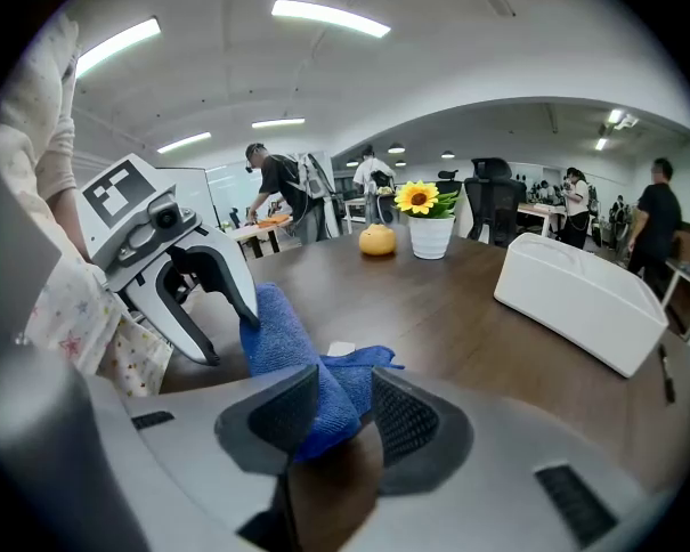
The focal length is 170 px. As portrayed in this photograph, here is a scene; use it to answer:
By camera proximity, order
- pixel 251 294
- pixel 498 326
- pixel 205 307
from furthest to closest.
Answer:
pixel 205 307 → pixel 498 326 → pixel 251 294

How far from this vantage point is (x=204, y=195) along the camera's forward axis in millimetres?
1901

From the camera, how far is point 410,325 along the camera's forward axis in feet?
0.688

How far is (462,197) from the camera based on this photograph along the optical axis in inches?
80.43

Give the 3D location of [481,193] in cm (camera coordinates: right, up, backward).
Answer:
(106.2, 65.7, -106.5)

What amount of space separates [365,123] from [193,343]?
4.552 m

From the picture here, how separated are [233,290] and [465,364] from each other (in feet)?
0.767

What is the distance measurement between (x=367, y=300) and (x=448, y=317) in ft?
0.403

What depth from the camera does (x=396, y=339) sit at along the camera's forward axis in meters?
0.192

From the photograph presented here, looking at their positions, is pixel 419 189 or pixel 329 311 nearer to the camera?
pixel 329 311

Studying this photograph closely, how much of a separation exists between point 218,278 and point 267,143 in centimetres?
541.1

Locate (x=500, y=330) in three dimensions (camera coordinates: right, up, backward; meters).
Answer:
(0.201, -0.068, -0.171)

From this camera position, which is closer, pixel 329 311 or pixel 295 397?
pixel 295 397

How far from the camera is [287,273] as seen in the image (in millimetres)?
412

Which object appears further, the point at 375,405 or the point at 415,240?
the point at 415,240

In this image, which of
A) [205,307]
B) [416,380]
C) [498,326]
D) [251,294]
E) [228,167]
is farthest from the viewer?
[228,167]

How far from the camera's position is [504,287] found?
205mm

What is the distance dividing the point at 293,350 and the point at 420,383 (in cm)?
9.4

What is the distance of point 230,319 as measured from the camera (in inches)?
10.32

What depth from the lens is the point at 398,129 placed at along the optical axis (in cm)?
276.9

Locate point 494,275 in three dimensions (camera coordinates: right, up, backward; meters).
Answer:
(0.305, 0.004, -0.286)

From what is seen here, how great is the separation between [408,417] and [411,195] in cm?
40.2

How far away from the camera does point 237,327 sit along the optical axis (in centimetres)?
24.3
